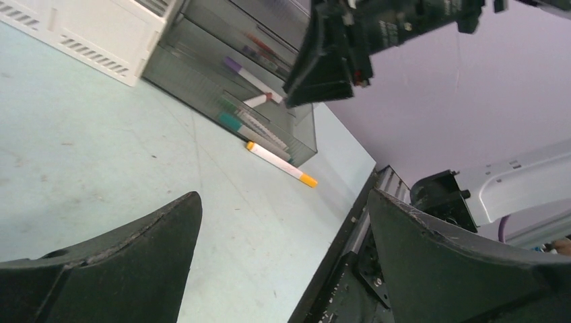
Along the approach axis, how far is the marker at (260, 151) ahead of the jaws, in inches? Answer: 7.1 in
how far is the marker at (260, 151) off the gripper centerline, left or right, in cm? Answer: 3.3 cm left
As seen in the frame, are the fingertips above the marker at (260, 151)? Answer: no
